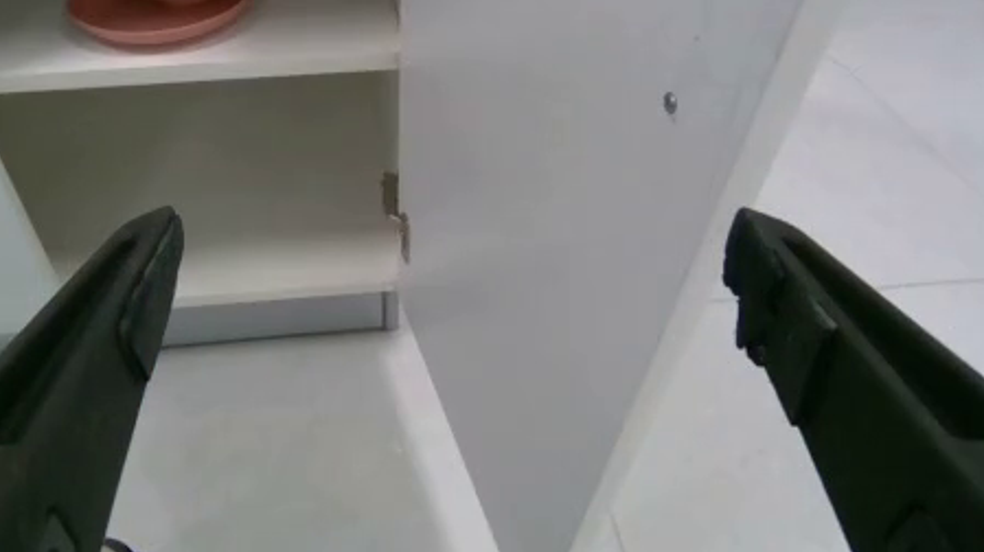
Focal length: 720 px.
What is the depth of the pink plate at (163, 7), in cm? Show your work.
Real size ~ 16.6 cm
Edge pixels: (68, 6), (244, 9)
Apparent size = sqrt((244 - 68)**2 + (9 - 6)**2) = 176 px
Distance from the camera = focal length * real size / apparent size = 720 * 16.6 / 176 = 67.9 cm
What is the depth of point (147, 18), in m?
0.654
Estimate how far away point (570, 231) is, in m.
0.346
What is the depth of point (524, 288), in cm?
43.0
